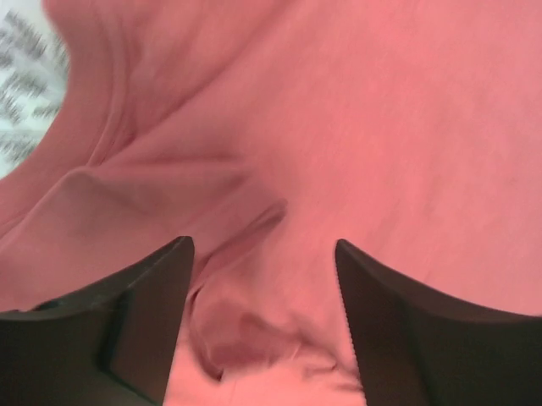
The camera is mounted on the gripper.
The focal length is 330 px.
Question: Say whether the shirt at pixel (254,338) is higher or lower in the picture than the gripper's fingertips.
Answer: In the picture, the shirt at pixel (254,338) appears lower than the gripper's fingertips.

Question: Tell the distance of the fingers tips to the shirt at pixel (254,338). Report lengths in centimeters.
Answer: It measures 10.3cm.

